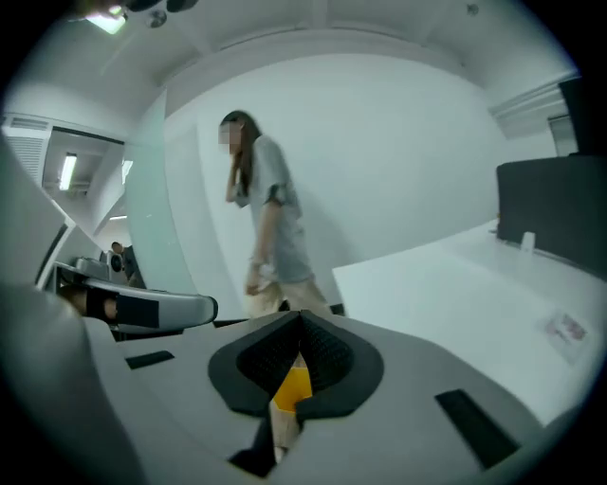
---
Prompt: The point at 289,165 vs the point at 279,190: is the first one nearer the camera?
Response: No.

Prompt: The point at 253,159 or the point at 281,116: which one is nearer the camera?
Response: The point at 253,159.

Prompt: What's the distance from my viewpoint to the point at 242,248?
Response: 118.0 centimeters.

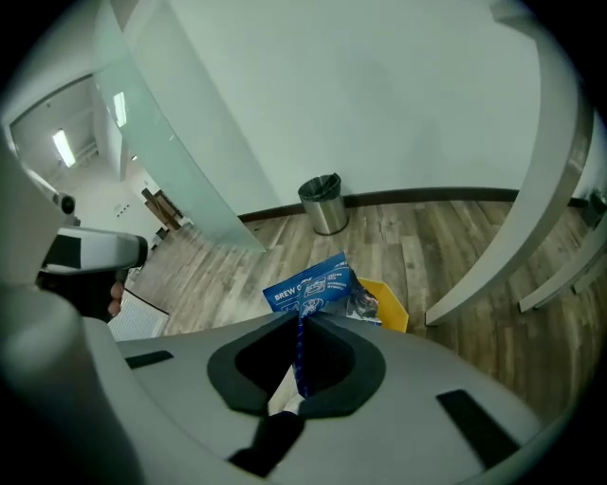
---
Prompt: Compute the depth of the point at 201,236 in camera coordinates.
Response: 177.0 centimeters.

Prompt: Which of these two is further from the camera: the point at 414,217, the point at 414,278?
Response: The point at 414,217.

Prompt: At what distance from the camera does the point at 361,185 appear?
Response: 83.5 centimeters.

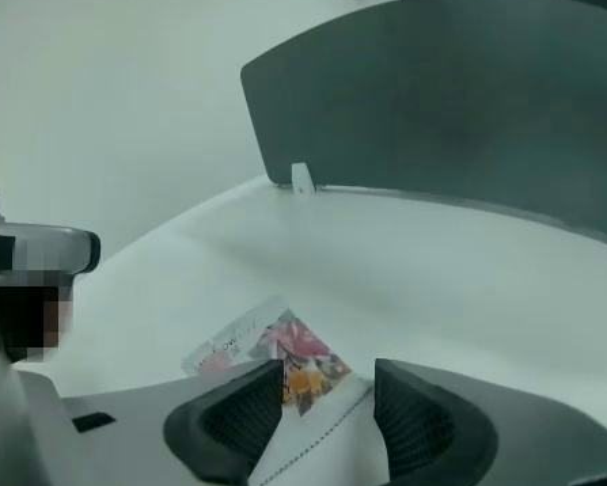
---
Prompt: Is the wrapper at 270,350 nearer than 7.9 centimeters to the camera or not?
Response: No.

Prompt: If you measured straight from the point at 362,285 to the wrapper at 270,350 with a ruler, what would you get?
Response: 8.5 centimeters.

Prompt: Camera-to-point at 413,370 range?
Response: 7.7 centimeters.

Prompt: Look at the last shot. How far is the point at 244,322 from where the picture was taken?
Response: 14.7 centimeters.

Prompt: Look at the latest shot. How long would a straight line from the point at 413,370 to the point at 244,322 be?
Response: 11.9 centimeters.

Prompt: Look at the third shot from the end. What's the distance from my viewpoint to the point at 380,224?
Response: 109.3 centimeters.

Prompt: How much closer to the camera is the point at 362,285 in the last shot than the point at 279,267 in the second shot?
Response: 70.3 centimeters.

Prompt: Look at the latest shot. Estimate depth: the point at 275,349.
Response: 12.4 centimeters.

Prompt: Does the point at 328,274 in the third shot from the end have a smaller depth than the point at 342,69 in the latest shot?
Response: No.

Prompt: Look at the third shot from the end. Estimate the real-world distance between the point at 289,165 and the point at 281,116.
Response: 44.9 centimeters.

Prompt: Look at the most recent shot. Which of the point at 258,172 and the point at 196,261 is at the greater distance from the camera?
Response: The point at 258,172.

